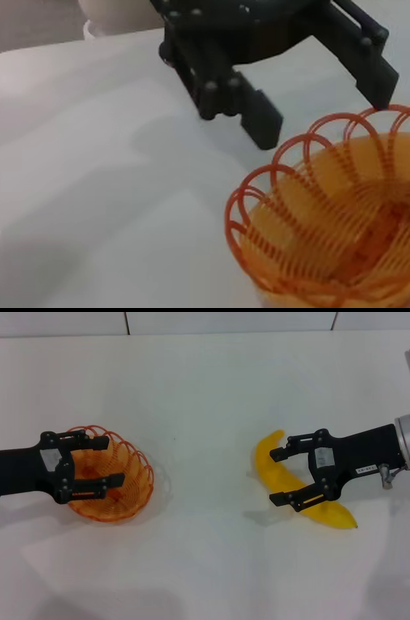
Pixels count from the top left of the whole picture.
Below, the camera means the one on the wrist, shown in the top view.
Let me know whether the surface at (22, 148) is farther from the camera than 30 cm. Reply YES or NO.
YES.
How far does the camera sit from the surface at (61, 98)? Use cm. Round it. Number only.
66
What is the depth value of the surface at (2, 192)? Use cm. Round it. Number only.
54
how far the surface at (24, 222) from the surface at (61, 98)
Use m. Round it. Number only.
0.18
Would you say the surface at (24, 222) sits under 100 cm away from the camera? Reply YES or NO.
YES.
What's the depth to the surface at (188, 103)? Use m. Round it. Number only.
0.62
